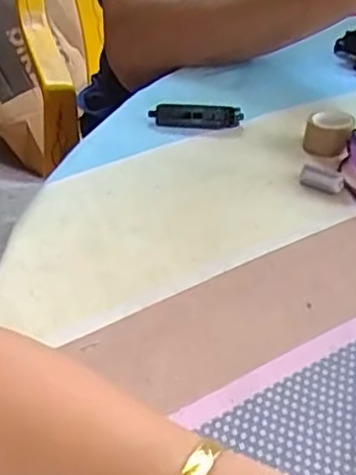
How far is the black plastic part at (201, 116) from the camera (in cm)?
54.5
